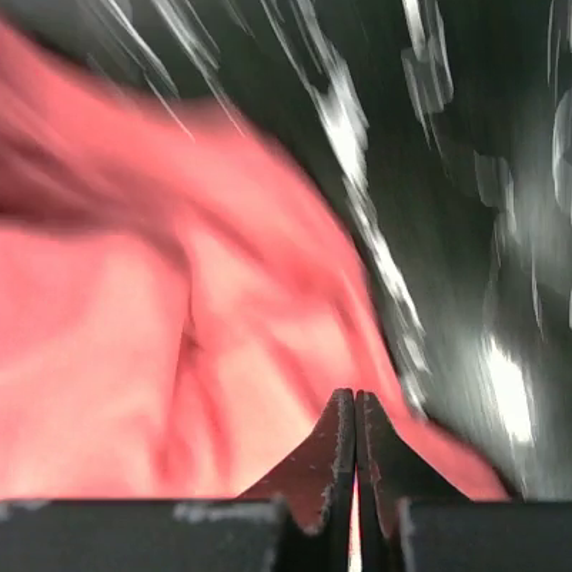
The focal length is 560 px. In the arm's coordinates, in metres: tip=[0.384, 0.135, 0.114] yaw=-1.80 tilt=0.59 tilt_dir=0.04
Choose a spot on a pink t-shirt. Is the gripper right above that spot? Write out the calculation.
Pink t-shirt: at (84, 370)
Going straight down, the gripper lands at: (400, 304)
Offset right in the image: about -0.138 m
Offset up in the image: about -0.027 m
Image right, in the arm's axes = (cos(yaw), sin(yaw)) = (cos(-1.80), sin(-1.80)) = (-0.227, -0.974)
Image up, in the arm's axes = (-sin(yaw), cos(yaw)) = (0.974, -0.227)
Move = offset right * image right + offset up * image up = -0.138 * (-0.227, -0.974) + (-0.027) * (0.974, -0.227) = (0.005, 0.141) m
Target = tip + move = (0.384, 0.135) + (0.005, 0.141) = (0.389, 0.276) m
Distance to move = sqrt(0.005^2 + 0.141^2) = 0.141 m
Lined up (within 0.02 m)? 0.141 >= 0.02, so no
